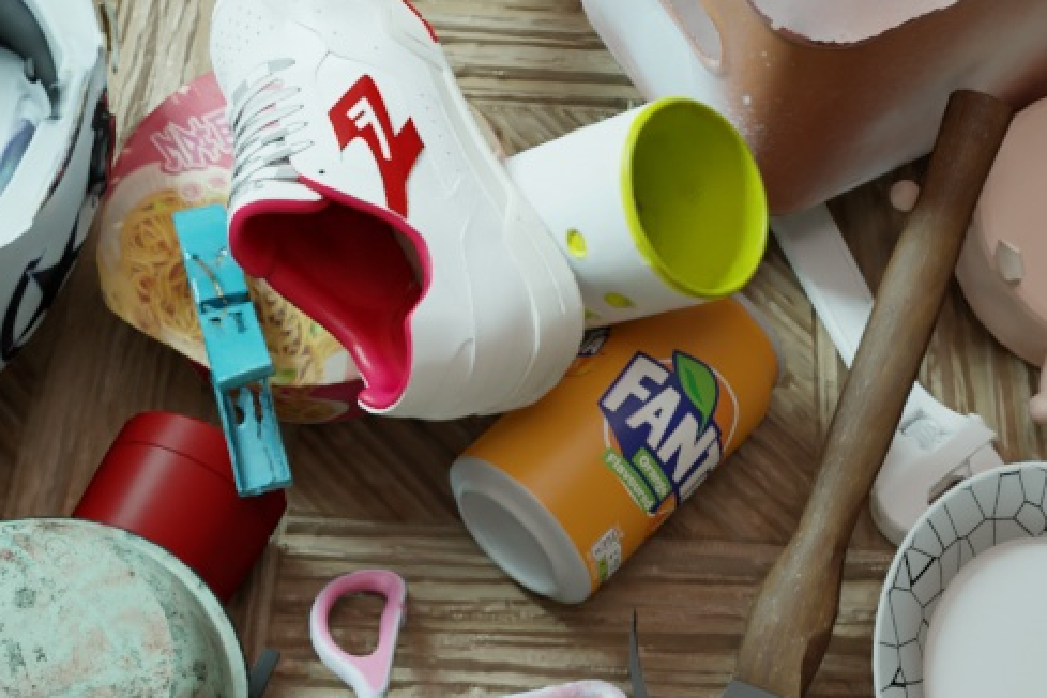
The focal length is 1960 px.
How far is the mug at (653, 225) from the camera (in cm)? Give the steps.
Opposite edges: (560, 251), (759, 170)
True span ~ 8.9 cm
Span in pixels = sqrt((759 - 560)**2 + (251 - 170)**2) = 215 px
Distance = focal length * true span / span in pixels = 1960 * 8.9 / 215 = 81.1 cm
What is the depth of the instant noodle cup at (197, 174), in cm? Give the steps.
Opposite edges: (174, 91), (337, 422)
True span ~ 16.6 cm
Span in pixels = sqrt((337 - 174)**2 + (422 - 91)**2) = 369 px
Distance = focal length * true span / span in pixels = 1960 * 16.6 / 369 = 88.2 cm
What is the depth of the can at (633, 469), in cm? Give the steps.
Opposite edges: (487, 555), (755, 314)
True span ~ 15.4 cm
Span in pixels = sqrt((755 - 487)**2 + (555 - 314)**2) = 360 px
Distance = focal length * true span / span in pixels = 1960 * 15.4 / 360 = 83.8 cm
